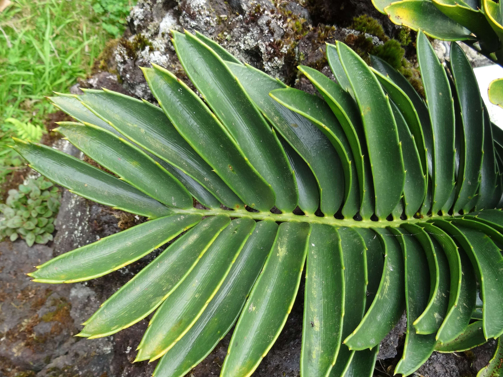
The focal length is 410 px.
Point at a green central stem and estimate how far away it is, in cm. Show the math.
Location: (309, 217)
Edge pixels: (176, 210), (446, 216)
Size in the image = sqrt((446 - 176)^2 + (216 - 210)^2) = 270 px
True size: about 21.3 cm
Distance from the camera = focal length * true size / size in the image = 410 * 21.3 / 270 = 32.3 cm
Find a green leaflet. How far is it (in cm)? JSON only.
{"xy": [350, 310], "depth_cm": 29.0}
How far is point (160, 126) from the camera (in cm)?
30.1
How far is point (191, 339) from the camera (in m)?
0.30
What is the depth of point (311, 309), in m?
0.28
